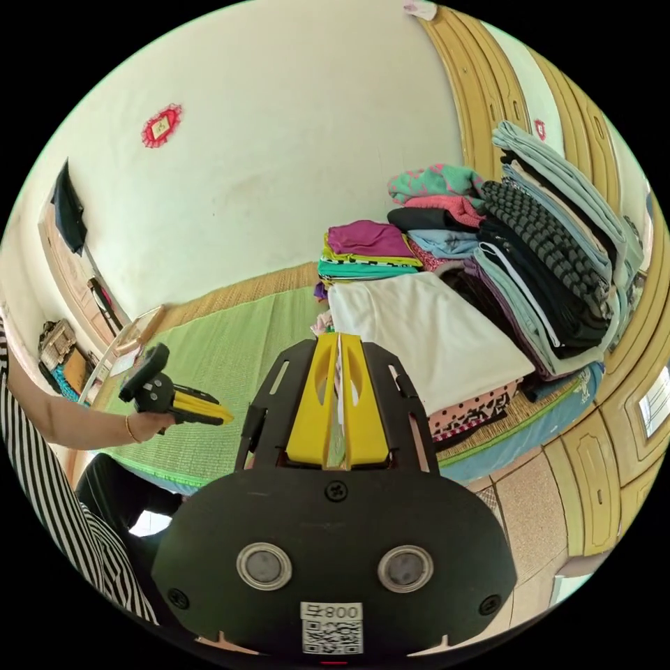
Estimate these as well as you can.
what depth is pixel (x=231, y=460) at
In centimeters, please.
33.9 cm

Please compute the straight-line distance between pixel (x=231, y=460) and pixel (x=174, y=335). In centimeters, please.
70.6 cm

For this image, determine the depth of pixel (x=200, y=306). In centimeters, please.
86.0 cm

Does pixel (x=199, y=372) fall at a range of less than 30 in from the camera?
Yes

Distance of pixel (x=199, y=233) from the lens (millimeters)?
733 mm

